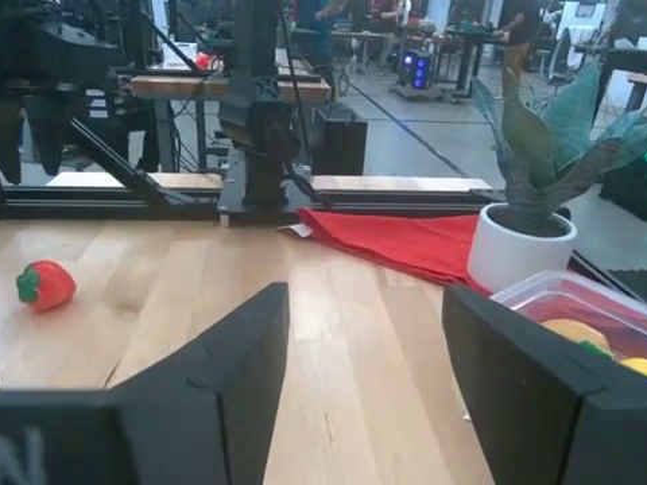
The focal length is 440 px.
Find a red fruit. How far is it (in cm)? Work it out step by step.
Location: (43, 283)
Opposite edges: (24, 269), (63, 302)
Span in pixels = √((63 - 24)² + (302 - 269)²) = 51 px
Actual span ≈ 4.4 cm
Distance from the camera = focal length × actual span / span in pixels = 440 × 4.4 / 51 = 38.0 cm
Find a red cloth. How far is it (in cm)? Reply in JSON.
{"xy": [421, 247], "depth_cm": 54.8}
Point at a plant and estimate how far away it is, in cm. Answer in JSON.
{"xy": [553, 162], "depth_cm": 40.8}
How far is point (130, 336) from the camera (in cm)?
38.4
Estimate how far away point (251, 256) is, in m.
0.518
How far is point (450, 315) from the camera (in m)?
0.101
